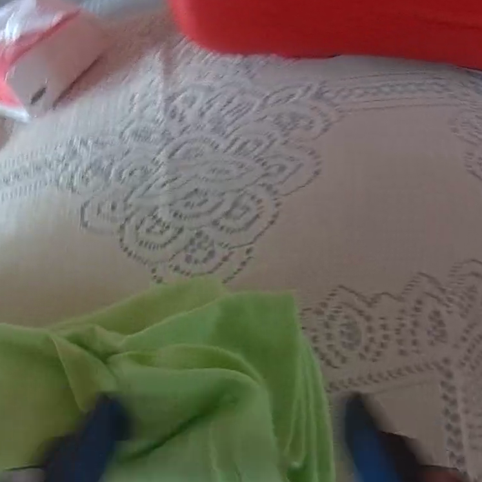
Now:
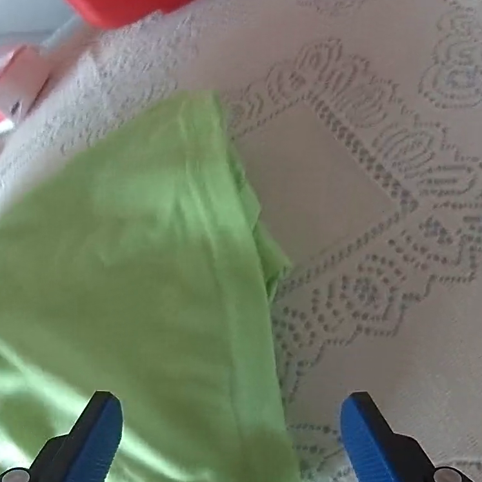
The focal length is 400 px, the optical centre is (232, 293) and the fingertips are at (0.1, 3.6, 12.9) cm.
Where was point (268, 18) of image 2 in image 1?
[425, 171]
